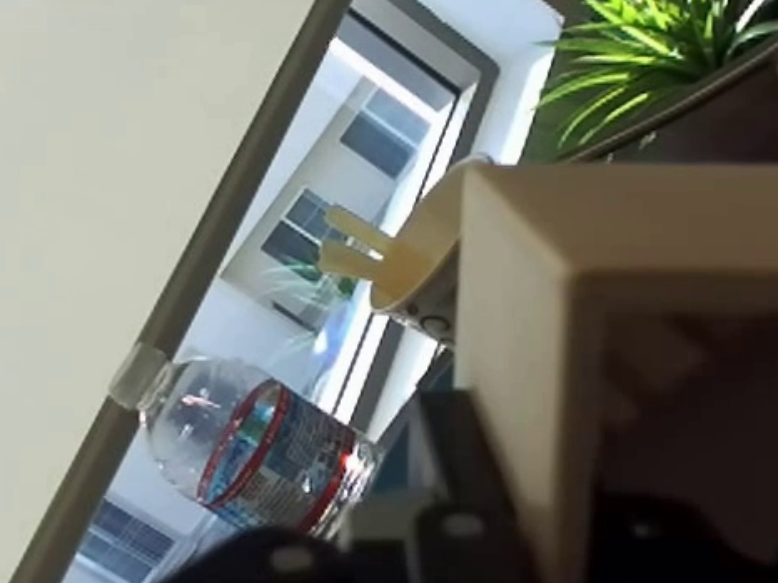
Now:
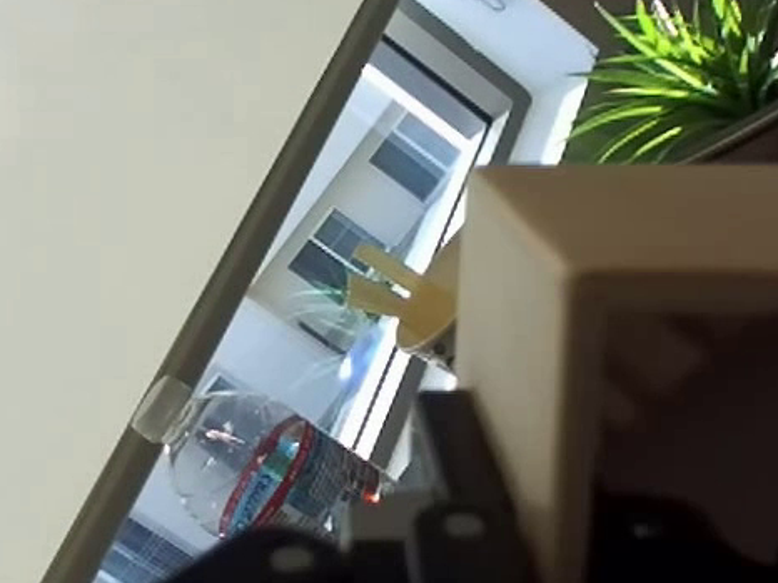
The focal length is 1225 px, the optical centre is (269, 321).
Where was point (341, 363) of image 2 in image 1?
[315, 338]
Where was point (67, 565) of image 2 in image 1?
[45, 546]
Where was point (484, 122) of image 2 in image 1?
[453, 94]
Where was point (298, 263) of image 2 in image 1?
[270, 243]
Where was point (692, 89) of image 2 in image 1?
[658, 55]
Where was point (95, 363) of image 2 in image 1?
[71, 343]
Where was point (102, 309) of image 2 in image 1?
[76, 290]
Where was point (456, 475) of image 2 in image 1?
on the gripper
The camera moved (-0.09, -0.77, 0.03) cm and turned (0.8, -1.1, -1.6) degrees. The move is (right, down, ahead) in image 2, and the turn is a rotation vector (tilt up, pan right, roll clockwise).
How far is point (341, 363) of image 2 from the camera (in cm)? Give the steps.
In image 1: (315, 338)
Lens distortion: small
With the camera's turn undone = (315, 338) rotated by (-0.8, 1.1, 1.6) degrees = (338, 357)
Parallax in y = 357 - 363 = -6 px, too small to triangulate
Estimated depth ≈ 186.5 cm
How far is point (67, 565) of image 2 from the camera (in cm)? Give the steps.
In image 1: (45, 546)
Lens distortion: small
With the camera's turn undone = (45, 546) rotated by (-0.8, 1.1, 1.6) degrees = (62, 557)
Parallax in y = 557 - 565 = -8 px, too small to triangulate
Estimated depth ≈ 121.5 cm
